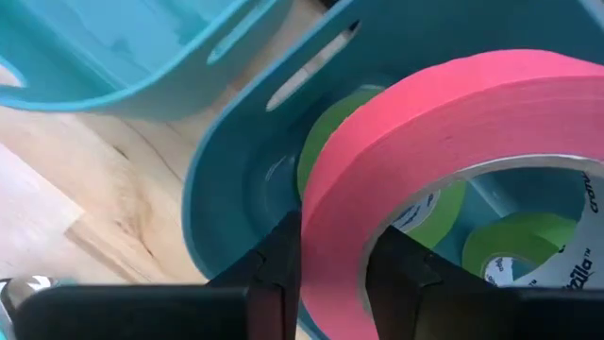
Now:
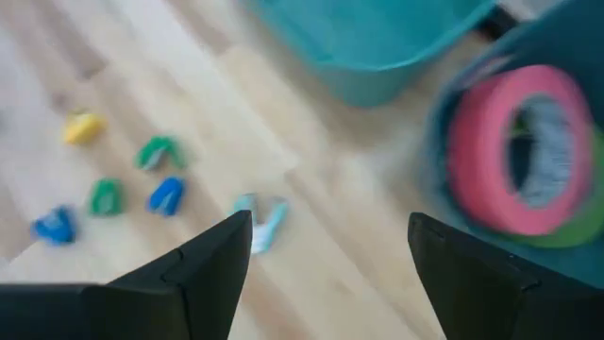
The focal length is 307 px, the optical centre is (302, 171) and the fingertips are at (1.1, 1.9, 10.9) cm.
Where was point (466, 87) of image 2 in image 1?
[273, 109]
